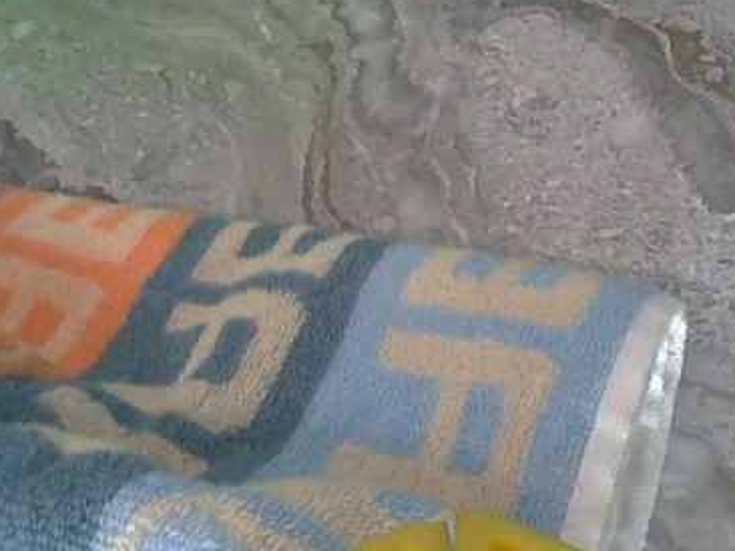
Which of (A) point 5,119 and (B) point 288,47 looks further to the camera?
(A) point 5,119

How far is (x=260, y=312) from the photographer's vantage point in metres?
0.185

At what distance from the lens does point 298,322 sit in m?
0.179

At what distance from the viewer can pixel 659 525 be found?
15.7cm

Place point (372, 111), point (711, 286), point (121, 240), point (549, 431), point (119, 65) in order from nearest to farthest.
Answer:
point (549, 431) → point (711, 286) → point (121, 240) → point (372, 111) → point (119, 65)

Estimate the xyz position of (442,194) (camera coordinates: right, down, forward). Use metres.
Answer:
(0.022, -0.023, 0.221)

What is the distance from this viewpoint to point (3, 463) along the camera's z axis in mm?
134

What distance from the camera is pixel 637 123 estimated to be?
21.0 cm

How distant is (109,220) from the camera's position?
0.736ft

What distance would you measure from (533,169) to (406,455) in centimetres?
9.8

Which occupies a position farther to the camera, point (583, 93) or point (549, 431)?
point (583, 93)

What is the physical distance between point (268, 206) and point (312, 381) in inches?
3.39

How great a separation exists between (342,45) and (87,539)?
19.2cm

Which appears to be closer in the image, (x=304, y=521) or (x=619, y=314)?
(x=304, y=521)

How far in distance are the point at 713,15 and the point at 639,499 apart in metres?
0.147

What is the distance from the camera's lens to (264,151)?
0.833ft

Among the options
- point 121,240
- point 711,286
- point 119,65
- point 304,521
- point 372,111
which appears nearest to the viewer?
point 304,521

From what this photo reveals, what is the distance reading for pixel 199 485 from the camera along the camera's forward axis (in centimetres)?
12.9

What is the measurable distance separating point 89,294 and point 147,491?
0.307ft

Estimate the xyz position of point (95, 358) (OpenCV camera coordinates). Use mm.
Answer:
(-64, 20, 194)

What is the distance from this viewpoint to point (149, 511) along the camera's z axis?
12.3 centimetres

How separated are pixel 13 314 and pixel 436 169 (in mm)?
118

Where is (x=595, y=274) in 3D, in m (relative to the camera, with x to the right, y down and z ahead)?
(0.048, 0.000, 0.163)
